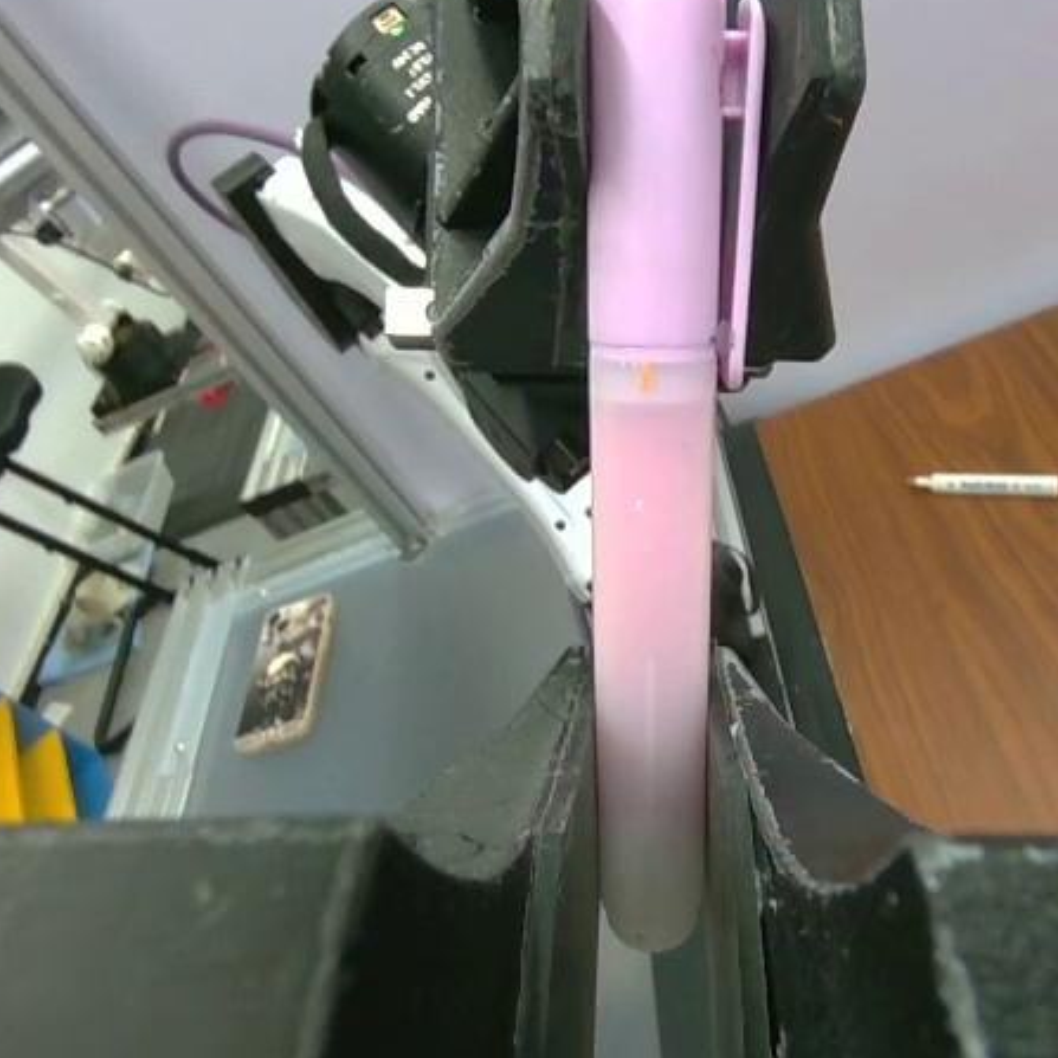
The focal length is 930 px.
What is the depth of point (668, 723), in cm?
11.2
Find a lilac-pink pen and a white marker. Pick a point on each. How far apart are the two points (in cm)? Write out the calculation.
Lilac-pink pen: at (656, 13), depth ~ 8.7 cm
White marker: at (940, 484), depth ~ 67.1 cm
Gap across the image ~ 20.1 cm
Depth gap = 67.1 - 8.7 = 58.4 cm
Straight-line distance = sqrt(gap across the image**2 + depth gap**2) = sqrt(20.1**2 + 58.4**2) = 61.8 cm
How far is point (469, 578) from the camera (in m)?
0.802
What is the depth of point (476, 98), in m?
0.156
